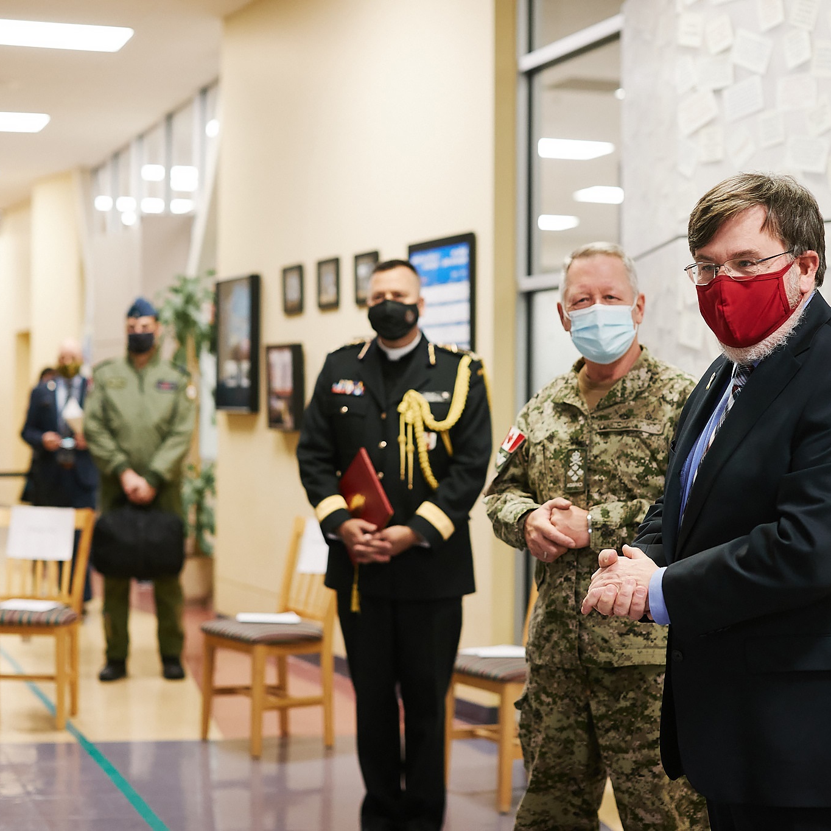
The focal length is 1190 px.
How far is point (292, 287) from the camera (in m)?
7.254
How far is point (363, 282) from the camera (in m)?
6.438
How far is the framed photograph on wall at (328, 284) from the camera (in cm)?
682.0
